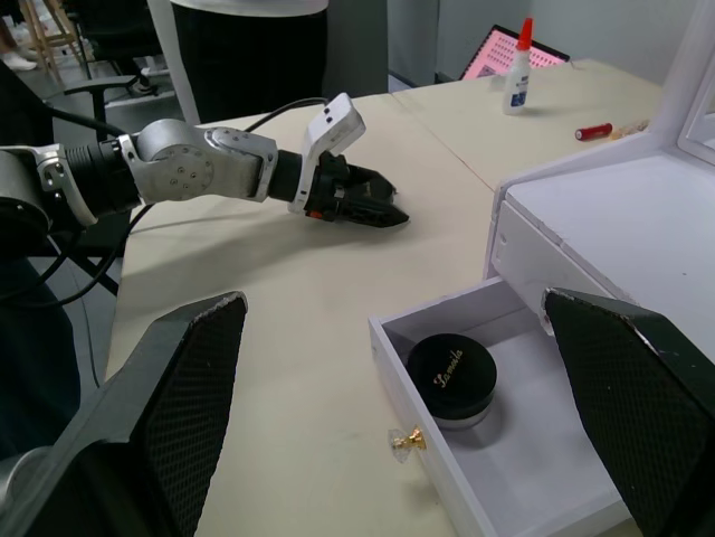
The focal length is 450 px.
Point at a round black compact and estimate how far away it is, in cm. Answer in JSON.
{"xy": [450, 368], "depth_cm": 26.5}
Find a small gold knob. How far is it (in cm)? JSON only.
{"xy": [403, 444], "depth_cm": 25.4}
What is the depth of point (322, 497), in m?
0.256
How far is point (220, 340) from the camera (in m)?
0.086
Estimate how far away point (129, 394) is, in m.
0.062
